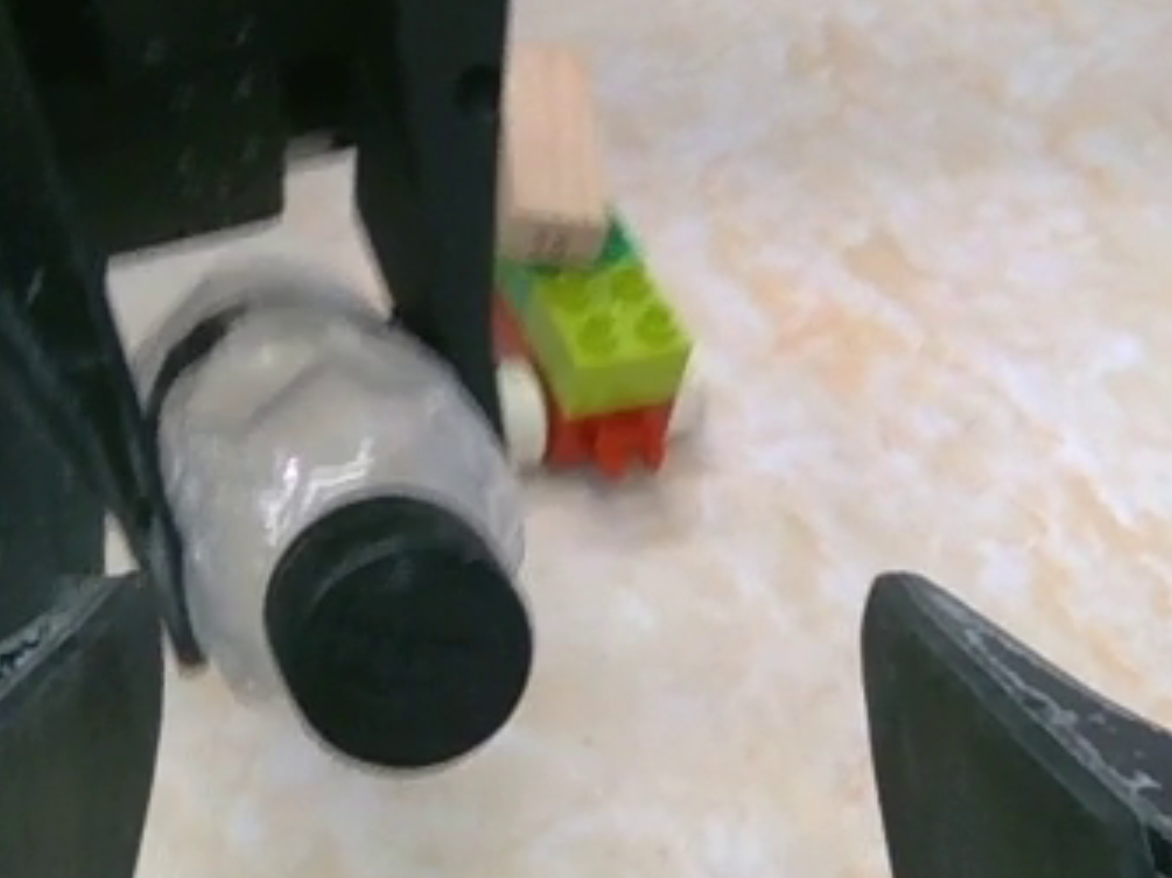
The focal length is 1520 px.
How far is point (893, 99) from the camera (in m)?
0.560
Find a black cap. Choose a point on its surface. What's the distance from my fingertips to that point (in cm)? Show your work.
Where the fingertips would meet: pixel (516, 611), depth ≈ 14.9 cm
Black cap: pixel (397, 631), depth ≈ 17.2 cm
Ahead = object depth - fingertip depth = 17.2 - 14.9 = 2.3 cm
Right of the fingertips ≈ -1.4 cm
Down from the fingertips ≈ 0.6 cm
Total distance = √(ahead² + right² + down²) = √(2.3² + (-1.4)² + 0.6²) = 2.8 cm
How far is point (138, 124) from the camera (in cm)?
24.3
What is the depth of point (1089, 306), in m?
0.494
